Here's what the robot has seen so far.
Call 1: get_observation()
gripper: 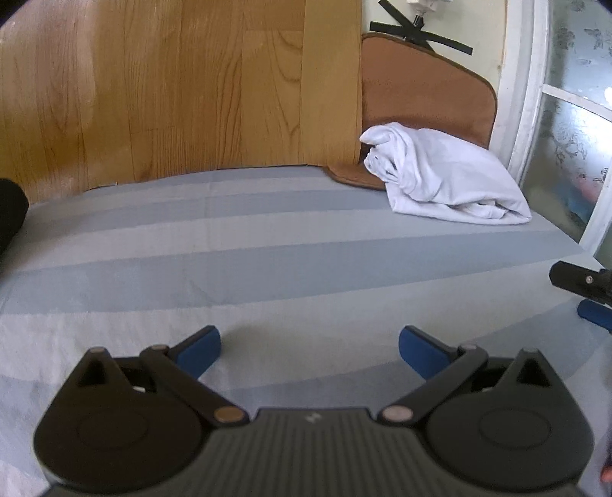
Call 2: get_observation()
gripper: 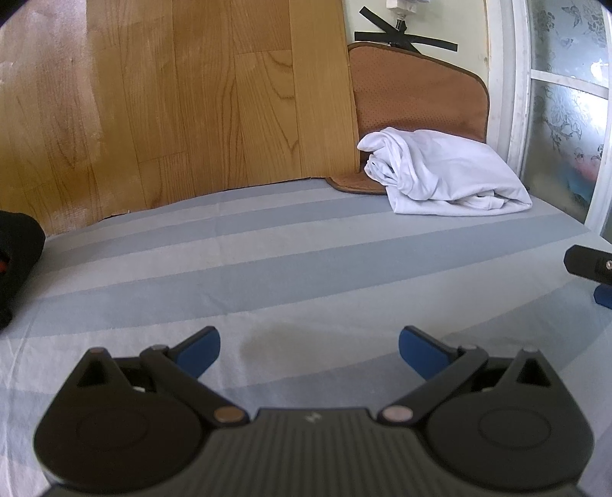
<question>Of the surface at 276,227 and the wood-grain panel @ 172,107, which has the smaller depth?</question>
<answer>surface at 276,227</answer>
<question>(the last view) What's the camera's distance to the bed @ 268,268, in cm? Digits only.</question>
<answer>23.4</answer>
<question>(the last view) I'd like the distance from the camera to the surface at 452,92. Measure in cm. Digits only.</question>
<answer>44.3</answer>
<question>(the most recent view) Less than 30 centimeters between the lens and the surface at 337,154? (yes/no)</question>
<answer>no</answer>
